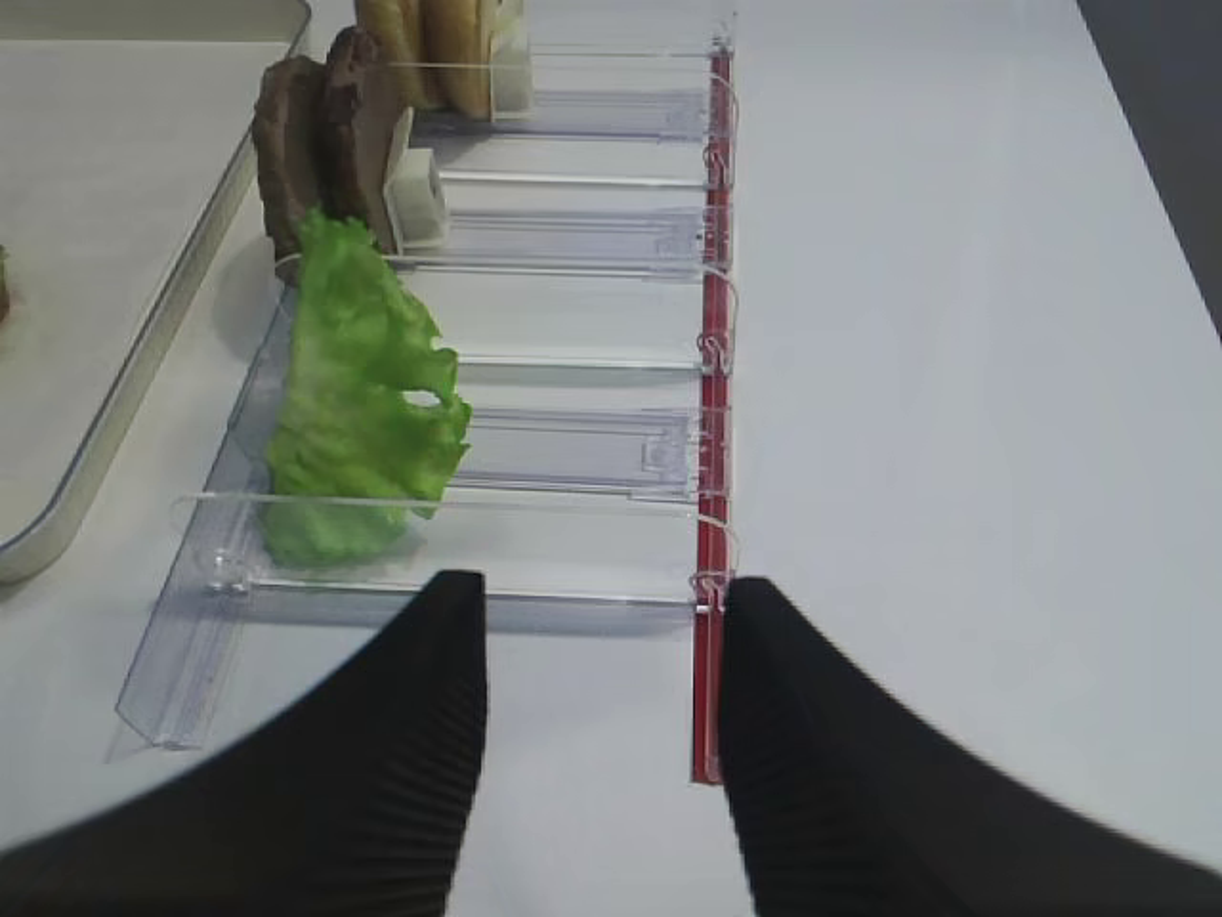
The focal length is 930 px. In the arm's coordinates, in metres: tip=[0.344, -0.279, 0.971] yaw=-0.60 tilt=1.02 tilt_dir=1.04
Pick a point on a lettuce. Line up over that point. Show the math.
Lettuce: pixel (350, 438)
Where the gripper would land: (668, 888)
Gap right in the image ~ -0.097 m
Gap up in the image ~ 0.124 m
Image right, in the arm's axes = (cos(yaw), sin(yaw)) = (cos(-0.60), sin(-0.60)) = (0.825, -0.565)
Image up, in the arm's axes = (-sin(yaw), cos(yaw)) = (0.565, 0.825)
Move = gap right * image right + gap up * image up = -0.097 * (0.825, -0.565) + 0.124 * (0.565, 0.825) = (-0.010, 0.157) m
Target = tip + move = (0.344, -0.279) + (-0.010, 0.157) = (0.334, -0.122) m
Length of the move = sqrt((-0.010)**2 + 0.157**2) = 0.157 m
Lined up to begin with (within 0.02 m)? 0.157 >= 0.02, so no
